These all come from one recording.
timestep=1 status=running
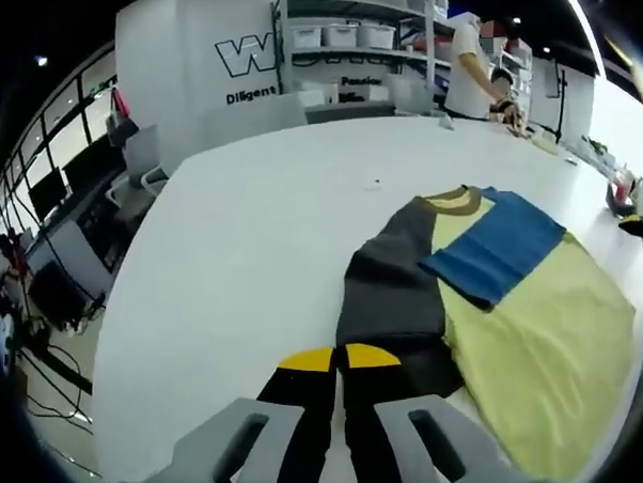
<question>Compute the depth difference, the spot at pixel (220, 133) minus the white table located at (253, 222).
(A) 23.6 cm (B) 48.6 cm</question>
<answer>B</answer>
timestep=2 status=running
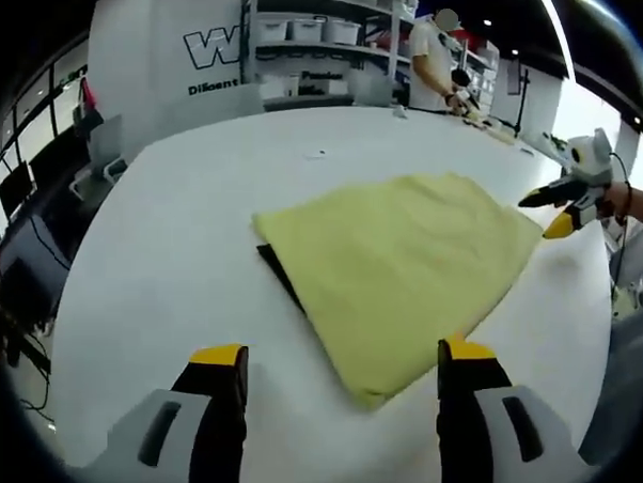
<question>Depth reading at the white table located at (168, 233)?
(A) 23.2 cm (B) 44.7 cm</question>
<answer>A</answer>
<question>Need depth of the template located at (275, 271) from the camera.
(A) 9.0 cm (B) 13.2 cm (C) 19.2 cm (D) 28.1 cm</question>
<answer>C</answer>
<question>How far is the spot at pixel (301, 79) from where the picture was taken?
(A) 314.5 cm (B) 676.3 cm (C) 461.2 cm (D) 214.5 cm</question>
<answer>D</answer>
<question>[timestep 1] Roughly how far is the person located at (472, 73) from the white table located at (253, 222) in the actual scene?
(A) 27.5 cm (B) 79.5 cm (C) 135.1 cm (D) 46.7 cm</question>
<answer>C</answer>
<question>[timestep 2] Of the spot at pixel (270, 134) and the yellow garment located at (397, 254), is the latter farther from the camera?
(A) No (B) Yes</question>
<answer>A</answer>
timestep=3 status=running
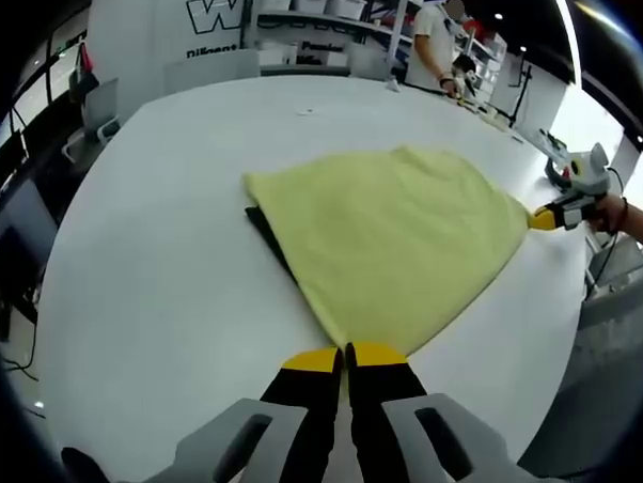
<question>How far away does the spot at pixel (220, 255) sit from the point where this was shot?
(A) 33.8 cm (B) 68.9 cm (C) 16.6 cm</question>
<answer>C</answer>
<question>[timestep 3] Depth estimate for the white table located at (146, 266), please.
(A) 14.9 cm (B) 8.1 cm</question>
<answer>A</answer>
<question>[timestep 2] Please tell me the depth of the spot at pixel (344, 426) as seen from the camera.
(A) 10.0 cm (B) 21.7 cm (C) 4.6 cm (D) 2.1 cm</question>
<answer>A</answer>
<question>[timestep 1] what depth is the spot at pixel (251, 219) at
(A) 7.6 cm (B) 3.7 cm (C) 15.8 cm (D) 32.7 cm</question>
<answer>D</answer>
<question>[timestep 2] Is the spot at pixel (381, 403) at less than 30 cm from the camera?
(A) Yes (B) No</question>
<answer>A</answer>
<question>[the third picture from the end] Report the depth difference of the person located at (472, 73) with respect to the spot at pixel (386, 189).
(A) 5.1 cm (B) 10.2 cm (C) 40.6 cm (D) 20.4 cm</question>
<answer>C</answer>
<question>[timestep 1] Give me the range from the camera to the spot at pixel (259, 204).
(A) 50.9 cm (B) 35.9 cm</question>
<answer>B</answer>
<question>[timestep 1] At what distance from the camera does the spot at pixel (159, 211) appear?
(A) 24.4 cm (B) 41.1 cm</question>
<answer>B</answer>
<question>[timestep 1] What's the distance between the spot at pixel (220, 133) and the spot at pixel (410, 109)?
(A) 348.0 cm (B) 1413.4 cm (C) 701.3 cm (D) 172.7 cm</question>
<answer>D</answer>
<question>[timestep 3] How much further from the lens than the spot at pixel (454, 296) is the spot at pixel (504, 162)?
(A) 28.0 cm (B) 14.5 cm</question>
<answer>A</answer>
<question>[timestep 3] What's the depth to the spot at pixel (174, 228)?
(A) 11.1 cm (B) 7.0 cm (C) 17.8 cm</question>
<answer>C</answer>
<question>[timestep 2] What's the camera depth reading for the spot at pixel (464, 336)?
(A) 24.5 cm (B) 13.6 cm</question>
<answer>B</answer>
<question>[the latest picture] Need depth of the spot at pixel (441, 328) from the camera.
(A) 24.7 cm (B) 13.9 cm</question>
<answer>B</answer>
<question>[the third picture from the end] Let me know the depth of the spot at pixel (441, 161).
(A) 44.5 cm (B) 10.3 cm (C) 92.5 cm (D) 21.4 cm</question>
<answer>A</answer>
